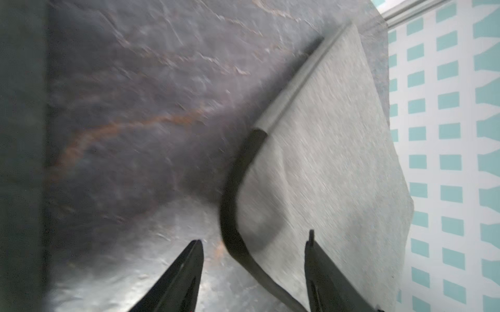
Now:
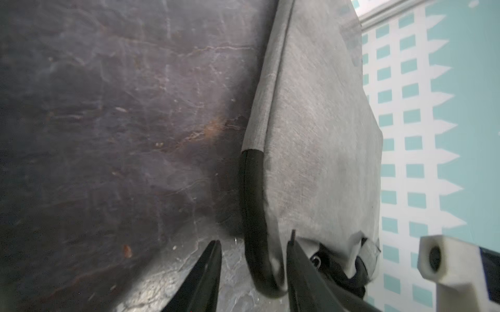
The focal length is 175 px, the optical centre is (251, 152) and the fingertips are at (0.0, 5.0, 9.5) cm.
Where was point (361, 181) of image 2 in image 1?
[380, 238]
